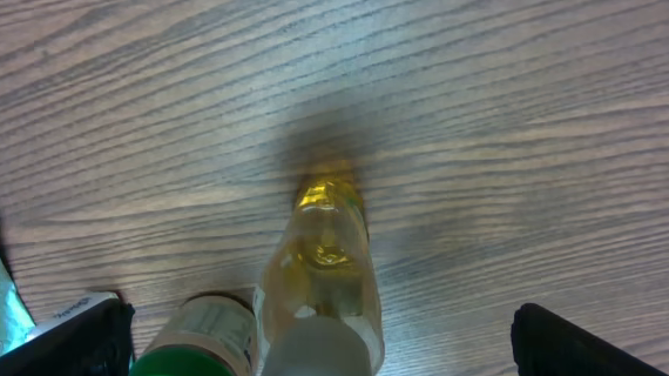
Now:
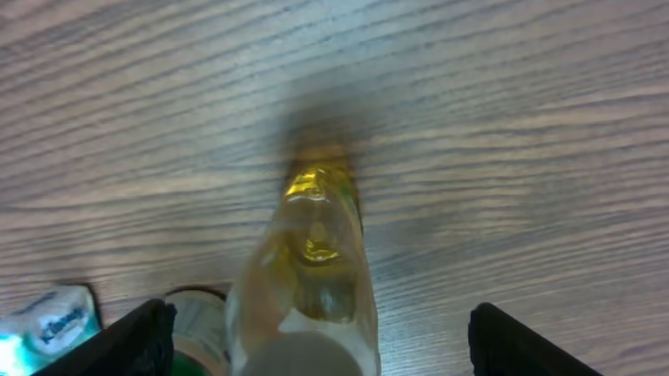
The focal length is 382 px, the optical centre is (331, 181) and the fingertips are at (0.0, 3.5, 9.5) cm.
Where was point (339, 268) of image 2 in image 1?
[348, 271]
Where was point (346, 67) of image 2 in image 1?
[351, 89]
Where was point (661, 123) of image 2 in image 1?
[642, 135]
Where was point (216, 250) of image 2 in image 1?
[234, 258]
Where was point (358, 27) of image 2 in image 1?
[361, 54]
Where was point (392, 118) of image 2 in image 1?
[394, 134]
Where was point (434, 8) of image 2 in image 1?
[430, 35]
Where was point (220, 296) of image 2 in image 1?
[238, 301]
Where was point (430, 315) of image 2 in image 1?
[433, 316]
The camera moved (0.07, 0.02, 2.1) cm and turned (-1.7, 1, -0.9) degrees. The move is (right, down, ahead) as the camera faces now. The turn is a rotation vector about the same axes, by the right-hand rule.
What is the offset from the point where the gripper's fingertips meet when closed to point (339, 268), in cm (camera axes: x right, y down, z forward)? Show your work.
In image 1: (348, 271)
Lens distortion: small
Corrected for the turn = (348, 271) rotated by (1.7, -1, 0.9) degrees = (340, 259)
Shift in y = 259 - 268 = -9 px, too small to triangulate
Depth: about 12.1 cm
Right of the camera = (x - centre x) * depth / focal length = (339 - 331) * 12.1 / 382 = 0.3 cm
Down from the camera = (y - centre y) * depth / focal length = (268 - 181) * 12.1 / 382 = 2.8 cm
From the fingertips = (right, down, depth) - fingertips = (0.3, 2.8, 12.1) - (0.0, 3.5, 9.5) = (0.3, -0.7, 2.6) cm
Between the fingers? no
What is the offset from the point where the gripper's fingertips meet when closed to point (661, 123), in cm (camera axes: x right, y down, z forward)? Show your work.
In image 1: (642, 135)
Lens distortion: small
Corrected for the turn = (642, 135) rotated by (1.7, -1, 0.9) degrees = (633, 129)
Shift in x = 633 - 661 = -28 px
Pixels from centre = 633 - 331 = 302 px
Depth = (focal length * move right - pixels from centre * move ahead) / shift = (382 * 0.07 - 302 * 2.1) / (-28) = (26.74 - 634.2) / (-28) = -607.46 / (-28) = 21.7 cm
Right of the camera: about 19.0 cm
Down from the camera: about -3.3 cm
From the fingertips = (right, down, depth) - fingertips = (19.0, -3.3, 21.7) - (0.0, 3.5, 9.5) = (19.0, -6.8, 12.2) cm
Between the fingers? no
